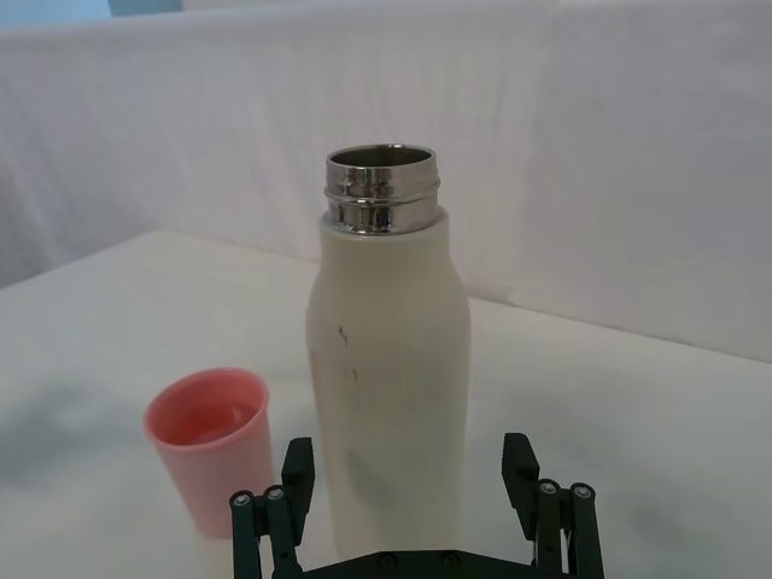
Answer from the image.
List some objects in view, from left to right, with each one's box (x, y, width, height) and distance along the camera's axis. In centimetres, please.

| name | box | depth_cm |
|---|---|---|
| pink plastic cup | [144, 368, 130, 170] | 29.9 |
| white metal bottle | [306, 145, 163, 412] | 16.3 |

